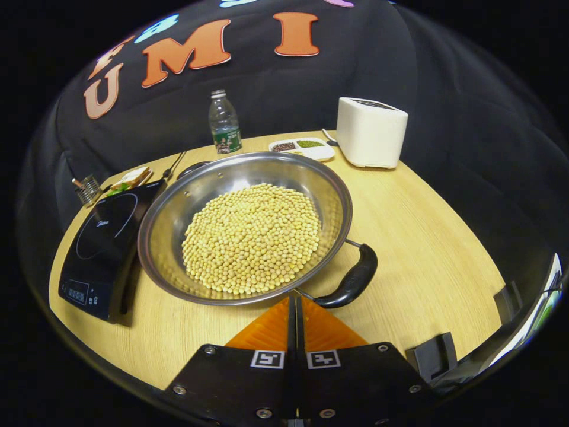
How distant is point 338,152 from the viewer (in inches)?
17.94

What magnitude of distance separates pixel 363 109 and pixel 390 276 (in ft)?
1.047

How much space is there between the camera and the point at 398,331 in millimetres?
127

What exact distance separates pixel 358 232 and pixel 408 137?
0.713m

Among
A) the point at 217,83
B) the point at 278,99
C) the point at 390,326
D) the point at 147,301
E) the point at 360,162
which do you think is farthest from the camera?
the point at 278,99

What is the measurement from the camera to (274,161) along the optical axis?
28.4 cm

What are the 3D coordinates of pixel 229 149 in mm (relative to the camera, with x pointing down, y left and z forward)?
(-151, 115, 363)

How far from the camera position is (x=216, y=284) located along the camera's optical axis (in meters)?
0.183

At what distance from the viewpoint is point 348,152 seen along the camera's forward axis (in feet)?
1.258

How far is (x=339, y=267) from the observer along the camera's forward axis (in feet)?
0.662

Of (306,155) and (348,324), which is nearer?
(348,324)

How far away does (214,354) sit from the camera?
6.0 cm

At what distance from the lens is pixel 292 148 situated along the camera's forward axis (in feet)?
1.543

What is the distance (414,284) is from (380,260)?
0.185 ft

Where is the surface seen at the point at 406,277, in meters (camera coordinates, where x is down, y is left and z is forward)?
(0.084, -0.142, 0.177)

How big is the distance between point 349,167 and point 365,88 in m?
0.475

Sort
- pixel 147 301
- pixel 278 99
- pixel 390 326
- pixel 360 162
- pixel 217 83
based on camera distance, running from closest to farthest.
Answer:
pixel 390 326
pixel 147 301
pixel 360 162
pixel 217 83
pixel 278 99

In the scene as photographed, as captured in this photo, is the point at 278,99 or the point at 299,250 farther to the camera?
the point at 278,99

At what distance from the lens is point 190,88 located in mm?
448

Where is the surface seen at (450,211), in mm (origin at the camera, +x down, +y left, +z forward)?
(-7, -304, 250)

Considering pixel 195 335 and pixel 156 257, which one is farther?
pixel 156 257

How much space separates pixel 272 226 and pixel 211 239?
83 mm

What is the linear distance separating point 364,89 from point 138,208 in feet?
2.657
